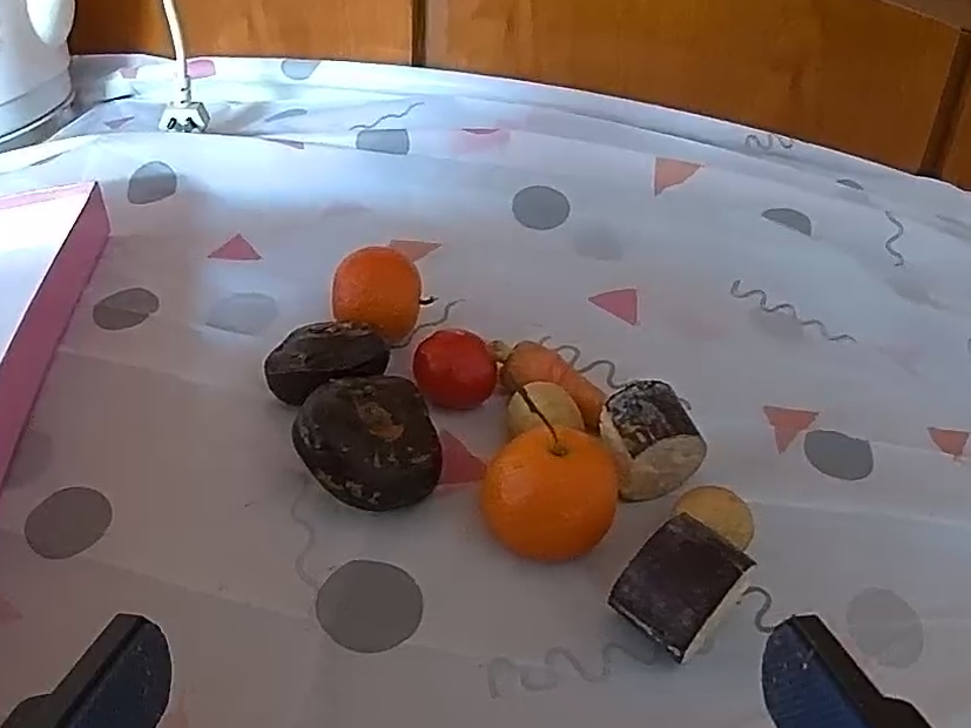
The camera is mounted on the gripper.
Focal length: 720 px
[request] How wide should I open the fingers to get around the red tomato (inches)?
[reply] 1.2 inches
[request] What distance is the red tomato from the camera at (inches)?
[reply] 10.0 inches
